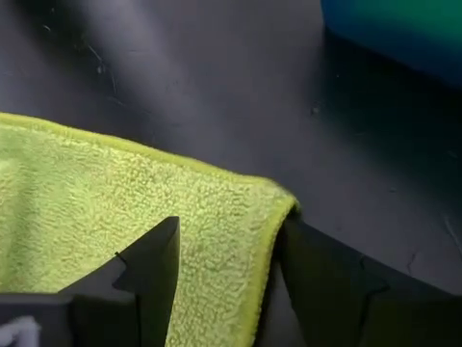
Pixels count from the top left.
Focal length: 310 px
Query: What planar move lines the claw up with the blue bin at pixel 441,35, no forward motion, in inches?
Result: Right 2.5 inches; up 2.5 inches.
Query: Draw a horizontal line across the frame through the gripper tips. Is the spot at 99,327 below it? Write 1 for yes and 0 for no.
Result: 1.
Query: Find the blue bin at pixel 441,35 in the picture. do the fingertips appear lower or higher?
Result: Lower.
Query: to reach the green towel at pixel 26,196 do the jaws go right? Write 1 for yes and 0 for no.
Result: 0
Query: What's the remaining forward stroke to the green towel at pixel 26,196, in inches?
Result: Around 1.5 inches.
